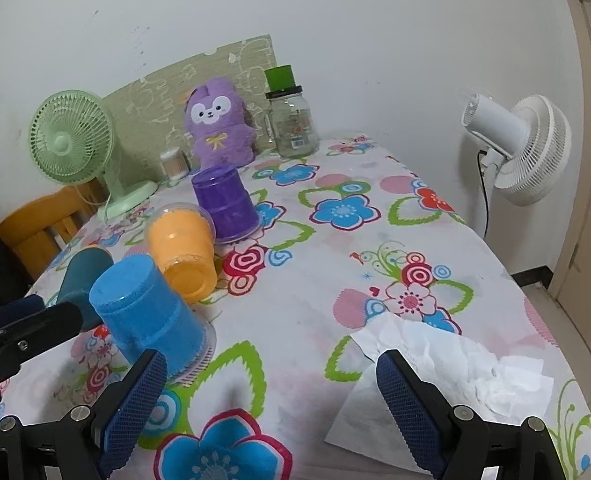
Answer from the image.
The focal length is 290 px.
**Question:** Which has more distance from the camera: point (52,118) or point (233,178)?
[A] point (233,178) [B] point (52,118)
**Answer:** [B]

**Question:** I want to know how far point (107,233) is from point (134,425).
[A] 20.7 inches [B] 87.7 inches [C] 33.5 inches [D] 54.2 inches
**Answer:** [A]

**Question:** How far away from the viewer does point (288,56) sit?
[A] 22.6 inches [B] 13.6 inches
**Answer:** [A]

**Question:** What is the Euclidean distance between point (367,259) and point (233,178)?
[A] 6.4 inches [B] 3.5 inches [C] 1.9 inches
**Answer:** [A]

